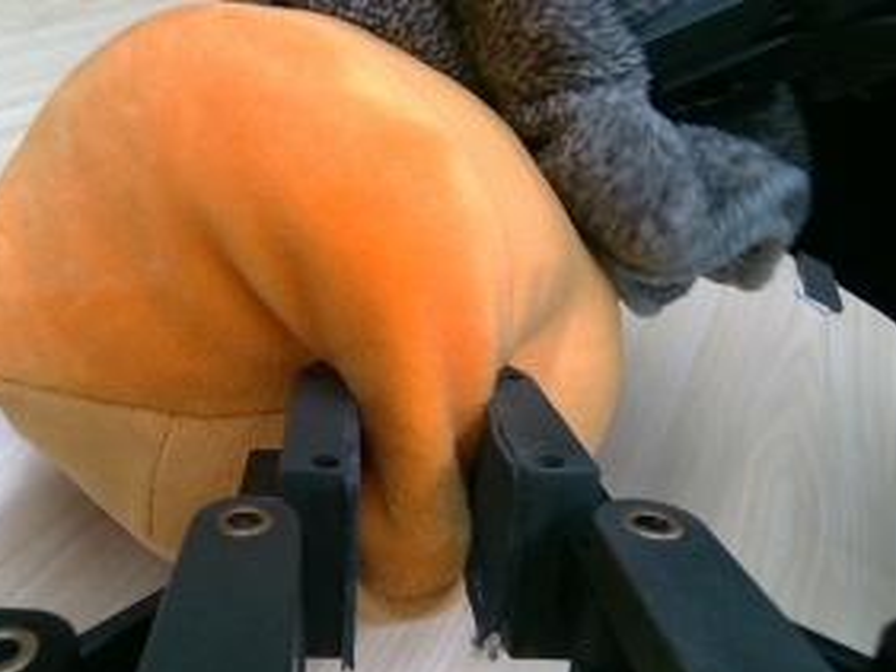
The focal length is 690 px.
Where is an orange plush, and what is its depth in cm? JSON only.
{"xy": [269, 208], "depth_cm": 8.4}
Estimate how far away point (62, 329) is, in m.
0.099
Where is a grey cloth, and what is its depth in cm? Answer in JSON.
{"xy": [683, 195], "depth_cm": 12.3}
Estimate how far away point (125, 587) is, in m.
0.156
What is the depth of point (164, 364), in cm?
9.8
